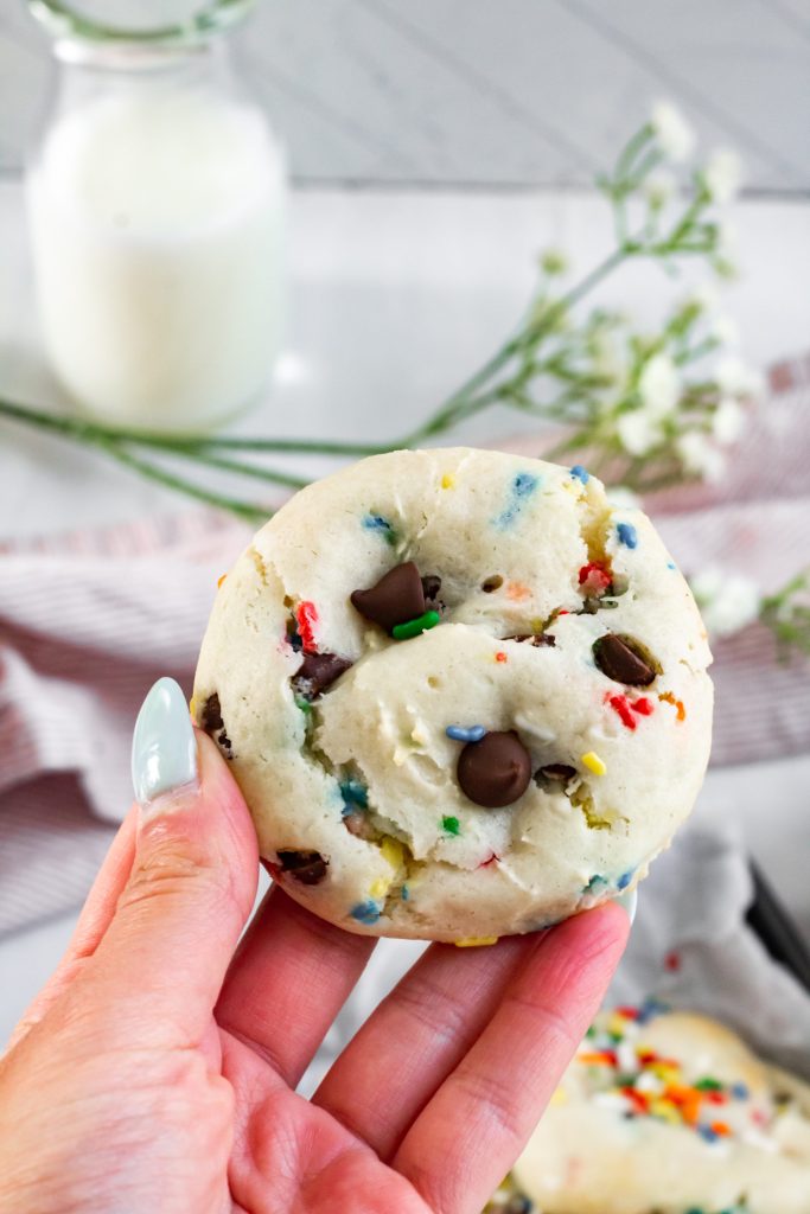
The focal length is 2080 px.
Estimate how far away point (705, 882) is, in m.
0.473
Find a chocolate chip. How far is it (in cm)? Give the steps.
Position in the image: (393, 598)
Edges: (361, 614), (420, 582)
Apparent size = sqrt((420 - 361)^2 + (614 - 582)^2) = 67 px
Real size ≈ 1.1 cm
Distance from the camera = focal length * real size / apparent size = 2080 * 1.1 / 67 = 34.1 cm
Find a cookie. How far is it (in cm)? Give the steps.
Position in the image: (457, 694)
Edges: (209, 624), (705, 766)
Apparent size = sqrt((705 - 209)^2 + (766 - 624)^2) = 516 px
Real size ≈ 8.2 cm
Distance from the camera = focal length * real size / apparent size = 2080 * 8.2 / 516 = 33.1 cm
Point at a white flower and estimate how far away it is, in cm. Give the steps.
Position in the image: (725, 601)
Edges: (695, 575), (752, 623)
Apparent size = sqrt((752 - 695)^2 + (623 - 575)^2) = 75 px
Real size ≈ 1.8 cm
Distance from the camera = focal length * real size / apparent size = 2080 * 1.8 / 75 = 49.9 cm
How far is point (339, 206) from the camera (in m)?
0.655
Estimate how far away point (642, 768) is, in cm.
32.8
